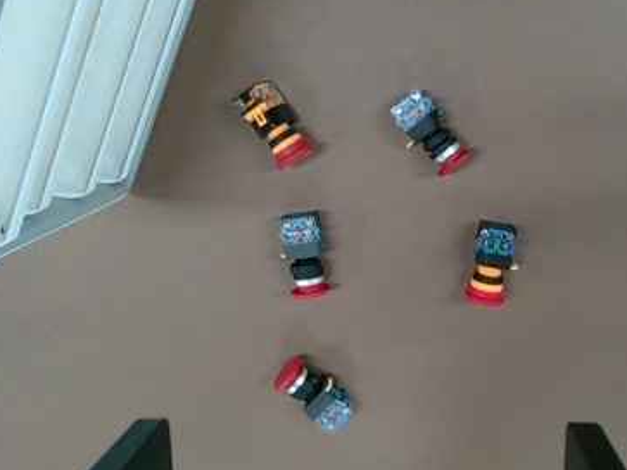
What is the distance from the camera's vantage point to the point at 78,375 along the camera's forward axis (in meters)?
0.726

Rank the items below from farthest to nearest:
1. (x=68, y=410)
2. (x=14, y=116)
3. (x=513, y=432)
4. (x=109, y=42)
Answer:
1. (x=68, y=410)
2. (x=513, y=432)
3. (x=109, y=42)
4. (x=14, y=116)

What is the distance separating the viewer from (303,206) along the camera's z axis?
0.644m

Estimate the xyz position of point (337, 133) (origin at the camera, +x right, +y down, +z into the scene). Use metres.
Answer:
(0.023, -0.094, 0.621)

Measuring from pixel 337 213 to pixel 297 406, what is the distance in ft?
0.686

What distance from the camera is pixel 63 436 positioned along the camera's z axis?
0.748 meters

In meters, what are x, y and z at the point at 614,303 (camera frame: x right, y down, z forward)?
(0.294, 0.067, 0.625)

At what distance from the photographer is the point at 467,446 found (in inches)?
27.08

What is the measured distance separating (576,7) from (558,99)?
3.22 inches

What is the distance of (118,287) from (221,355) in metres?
0.121

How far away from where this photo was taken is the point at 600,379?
64.8cm

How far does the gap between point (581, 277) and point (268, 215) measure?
30.7cm

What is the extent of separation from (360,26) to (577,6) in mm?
195

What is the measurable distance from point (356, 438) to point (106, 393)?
261mm

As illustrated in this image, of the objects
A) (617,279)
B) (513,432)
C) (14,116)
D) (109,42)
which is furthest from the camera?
(513,432)

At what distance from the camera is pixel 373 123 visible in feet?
2.011

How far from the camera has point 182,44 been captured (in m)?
0.620

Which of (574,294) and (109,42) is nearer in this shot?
(109,42)

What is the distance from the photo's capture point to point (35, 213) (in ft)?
1.648

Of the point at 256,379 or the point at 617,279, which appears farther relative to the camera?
the point at 256,379

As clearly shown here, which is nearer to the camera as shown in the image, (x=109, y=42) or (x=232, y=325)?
(x=109, y=42)

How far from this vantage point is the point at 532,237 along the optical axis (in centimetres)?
61.9

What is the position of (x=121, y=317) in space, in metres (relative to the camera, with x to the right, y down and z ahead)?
(-0.187, 0.081, 0.701)
